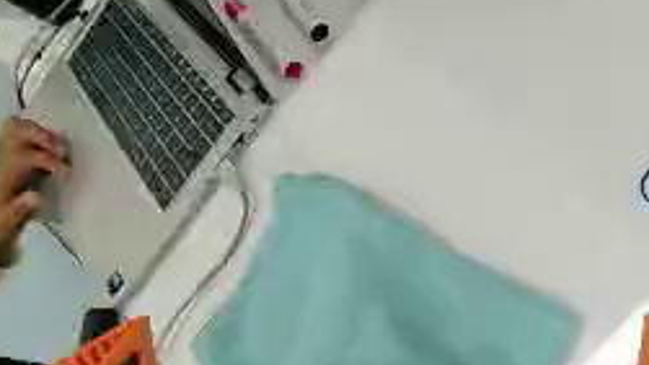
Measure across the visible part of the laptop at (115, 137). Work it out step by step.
Real size ≈ 22.6 cm
Edge pixels: (55, 216), (197, 32)
Size in pixels = √((197 − 55)² + (216 − 32)²) = 232 px
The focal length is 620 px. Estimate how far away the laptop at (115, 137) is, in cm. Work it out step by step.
Depth = focal length × real size / size in pixels = 620 × 22.6 / 232 = 60.4 cm
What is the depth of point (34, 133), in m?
0.604
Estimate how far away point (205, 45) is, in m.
0.554
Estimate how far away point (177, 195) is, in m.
0.515
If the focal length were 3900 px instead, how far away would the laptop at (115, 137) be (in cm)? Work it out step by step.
Depth = focal length × real size / size in pixels = 3900 × 22.6 / 232 = 379.9 cm
